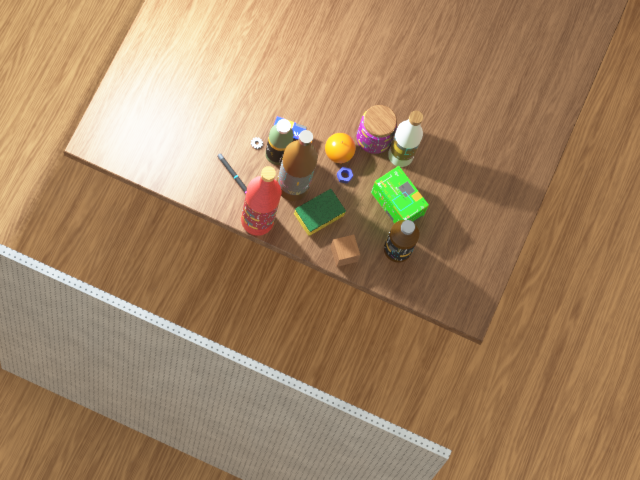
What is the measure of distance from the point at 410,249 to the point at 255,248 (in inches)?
34.60

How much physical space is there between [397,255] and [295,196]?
27.1 centimetres

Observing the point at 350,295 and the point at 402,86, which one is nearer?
the point at 402,86

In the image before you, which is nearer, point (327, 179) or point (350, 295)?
point (327, 179)

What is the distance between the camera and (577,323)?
5072 millimetres

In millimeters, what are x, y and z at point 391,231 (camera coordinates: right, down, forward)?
(160, -19, 4226)

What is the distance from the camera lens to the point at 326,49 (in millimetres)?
4477

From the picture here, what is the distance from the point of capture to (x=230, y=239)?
16.540ft

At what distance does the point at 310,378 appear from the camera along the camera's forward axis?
494.0cm

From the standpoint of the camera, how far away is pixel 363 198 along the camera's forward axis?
4364 millimetres

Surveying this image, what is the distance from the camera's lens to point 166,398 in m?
4.416

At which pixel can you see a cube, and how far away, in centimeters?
(345, 250), 426.4 centimeters

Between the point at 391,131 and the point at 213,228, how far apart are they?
2.929 feet

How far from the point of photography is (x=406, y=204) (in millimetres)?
4291

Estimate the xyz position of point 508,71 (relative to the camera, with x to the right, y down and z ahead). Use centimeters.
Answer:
(45.2, -40.4, 451.1)

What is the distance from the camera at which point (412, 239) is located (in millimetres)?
4212

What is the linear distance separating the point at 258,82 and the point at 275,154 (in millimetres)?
217

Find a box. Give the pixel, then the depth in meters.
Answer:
(399, 196), 4.295 meters
